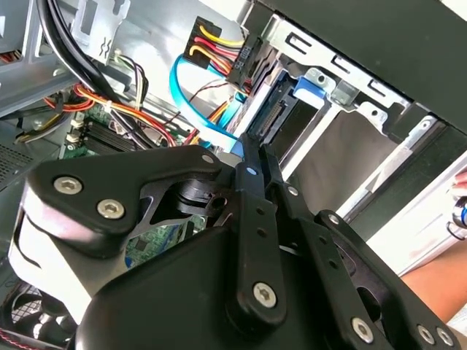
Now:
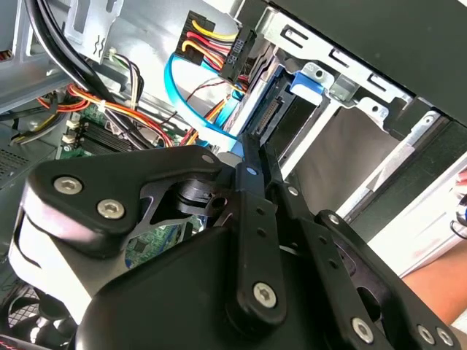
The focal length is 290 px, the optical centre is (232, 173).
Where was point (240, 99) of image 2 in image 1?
[243, 101]
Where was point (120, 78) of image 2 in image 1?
[124, 78]
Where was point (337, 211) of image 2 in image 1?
[337, 211]
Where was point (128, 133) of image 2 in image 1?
[132, 132]
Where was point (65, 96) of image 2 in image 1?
[69, 96]
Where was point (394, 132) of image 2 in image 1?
[392, 135]
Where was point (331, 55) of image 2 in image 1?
[333, 61]
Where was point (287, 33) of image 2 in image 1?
[291, 40]
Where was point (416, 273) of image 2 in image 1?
[414, 272]
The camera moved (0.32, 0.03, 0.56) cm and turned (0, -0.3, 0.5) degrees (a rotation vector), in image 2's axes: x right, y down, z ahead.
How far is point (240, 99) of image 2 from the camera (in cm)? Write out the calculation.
Match in image 1: (243, 101)
Lens distortion: small
With the camera's turn undone = (243, 101) rotated by (0, 0.3, -0.5) degrees = (244, 101)
Shift in x = 244 - 240 = 4 px, too small to triangulate
Depth ~ 22.3 cm
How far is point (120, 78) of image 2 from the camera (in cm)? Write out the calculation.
Match in image 1: (124, 78)
Lens distortion: small
With the camera's turn undone = (124, 78) rotated by (0, 0.3, -0.5) degrees = (125, 79)
Shift in x = 125 - 120 = 5 px, too small to triangulate
Depth ~ 30.2 cm
